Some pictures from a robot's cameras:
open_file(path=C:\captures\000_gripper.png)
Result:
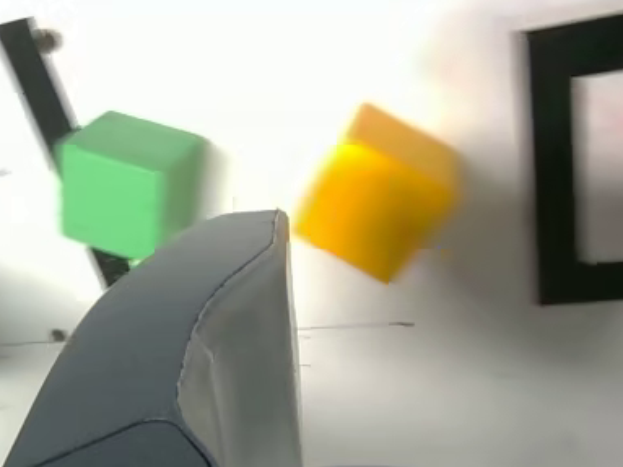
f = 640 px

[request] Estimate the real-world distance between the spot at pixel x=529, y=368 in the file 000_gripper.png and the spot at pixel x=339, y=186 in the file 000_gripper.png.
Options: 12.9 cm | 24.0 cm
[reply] 12.9 cm
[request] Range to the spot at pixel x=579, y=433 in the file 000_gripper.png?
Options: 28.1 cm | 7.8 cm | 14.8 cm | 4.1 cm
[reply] 28.1 cm
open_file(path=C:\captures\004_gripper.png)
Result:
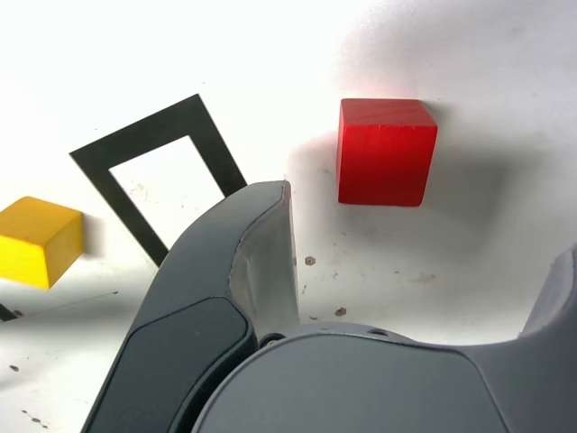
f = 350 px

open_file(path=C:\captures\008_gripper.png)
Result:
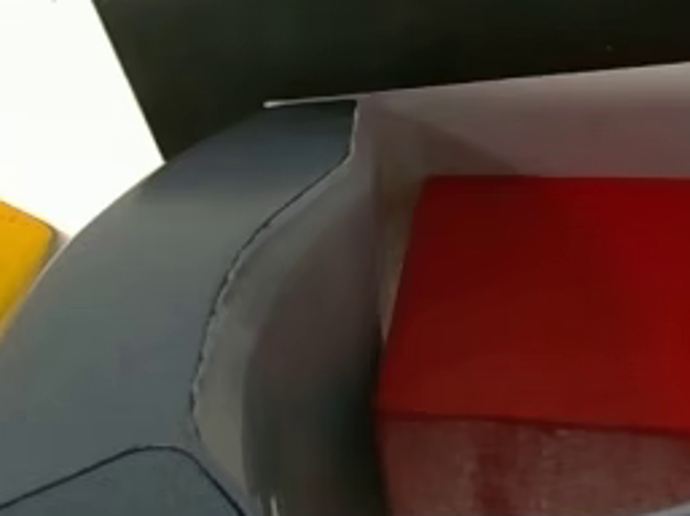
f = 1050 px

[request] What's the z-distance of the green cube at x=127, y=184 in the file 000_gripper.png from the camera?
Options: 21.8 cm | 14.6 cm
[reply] 21.8 cm
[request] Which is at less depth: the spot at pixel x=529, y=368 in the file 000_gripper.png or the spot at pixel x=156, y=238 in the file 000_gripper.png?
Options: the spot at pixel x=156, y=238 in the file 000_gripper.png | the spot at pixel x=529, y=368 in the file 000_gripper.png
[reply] the spot at pixel x=156, y=238 in the file 000_gripper.png
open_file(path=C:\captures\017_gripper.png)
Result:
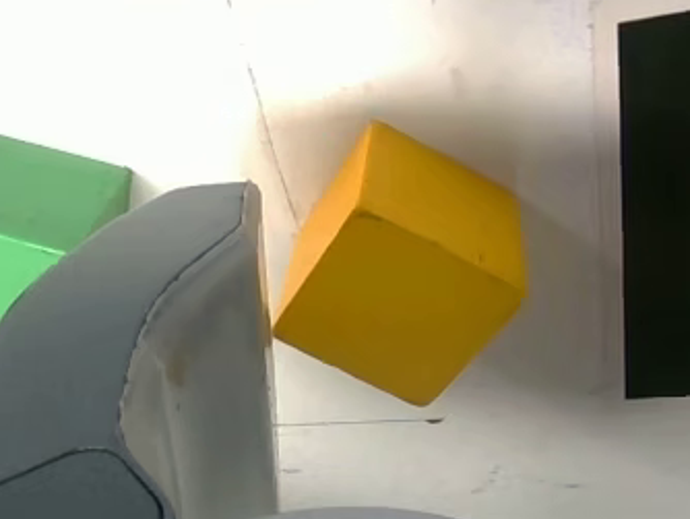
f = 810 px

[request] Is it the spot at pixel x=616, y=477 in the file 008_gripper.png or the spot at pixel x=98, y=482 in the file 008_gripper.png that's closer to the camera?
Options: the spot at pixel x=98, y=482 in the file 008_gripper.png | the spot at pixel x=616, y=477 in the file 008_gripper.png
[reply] the spot at pixel x=98, y=482 in the file 008_gripper.png
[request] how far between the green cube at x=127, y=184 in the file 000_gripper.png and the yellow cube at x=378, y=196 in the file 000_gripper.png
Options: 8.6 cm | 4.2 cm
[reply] 8.6 cm
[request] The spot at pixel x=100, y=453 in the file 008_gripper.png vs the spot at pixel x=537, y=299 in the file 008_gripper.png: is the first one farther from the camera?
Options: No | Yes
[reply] No
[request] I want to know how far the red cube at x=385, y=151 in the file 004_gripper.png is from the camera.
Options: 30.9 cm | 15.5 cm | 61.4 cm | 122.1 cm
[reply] 15.5 cm
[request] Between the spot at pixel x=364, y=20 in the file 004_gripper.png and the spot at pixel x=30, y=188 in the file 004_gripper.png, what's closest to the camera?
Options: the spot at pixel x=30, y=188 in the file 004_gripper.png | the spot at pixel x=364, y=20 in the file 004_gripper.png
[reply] the spot at pixel x=364, y=20 in the file 004_gripper.png
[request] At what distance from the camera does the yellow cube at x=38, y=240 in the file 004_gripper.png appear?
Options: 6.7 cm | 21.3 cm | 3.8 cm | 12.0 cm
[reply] 21.3 cm
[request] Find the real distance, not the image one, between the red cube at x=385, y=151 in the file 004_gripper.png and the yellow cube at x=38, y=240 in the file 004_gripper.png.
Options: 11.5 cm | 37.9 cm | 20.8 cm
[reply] 20.8 cm
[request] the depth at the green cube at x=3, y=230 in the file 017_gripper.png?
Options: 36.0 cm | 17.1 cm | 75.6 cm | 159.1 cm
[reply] 17.1 cm
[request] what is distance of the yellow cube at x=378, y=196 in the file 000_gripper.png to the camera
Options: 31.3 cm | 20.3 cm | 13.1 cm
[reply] 20.3 cm
